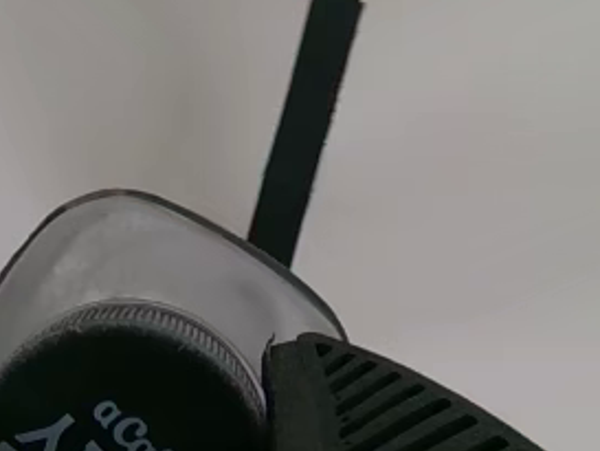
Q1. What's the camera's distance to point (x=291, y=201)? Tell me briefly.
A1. That's 12.7 in.

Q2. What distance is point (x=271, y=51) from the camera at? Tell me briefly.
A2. That's 12.9 in.

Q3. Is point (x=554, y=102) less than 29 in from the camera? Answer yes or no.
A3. yes

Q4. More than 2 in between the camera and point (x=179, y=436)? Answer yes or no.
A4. yes

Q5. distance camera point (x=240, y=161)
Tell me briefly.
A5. Looks like 12.6 in.

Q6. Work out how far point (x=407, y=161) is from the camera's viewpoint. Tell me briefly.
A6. Depth: 13.0 in.

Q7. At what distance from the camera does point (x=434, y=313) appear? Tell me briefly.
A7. Point (x=434, y=313) sits about 12.8 in away.

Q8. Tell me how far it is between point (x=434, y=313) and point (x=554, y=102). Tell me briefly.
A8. ~3.6 in

